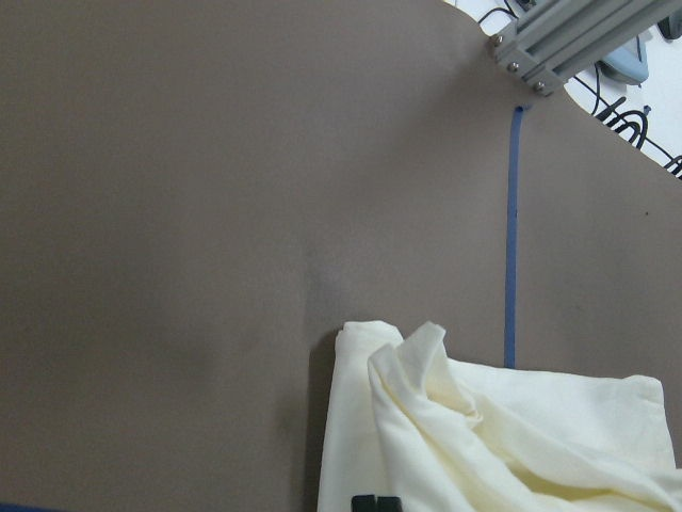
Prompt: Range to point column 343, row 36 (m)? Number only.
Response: 0.332

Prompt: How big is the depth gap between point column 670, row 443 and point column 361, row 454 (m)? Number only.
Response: 0.135

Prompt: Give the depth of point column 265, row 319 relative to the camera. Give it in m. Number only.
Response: 0.244

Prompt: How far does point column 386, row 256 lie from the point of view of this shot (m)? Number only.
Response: 0.296

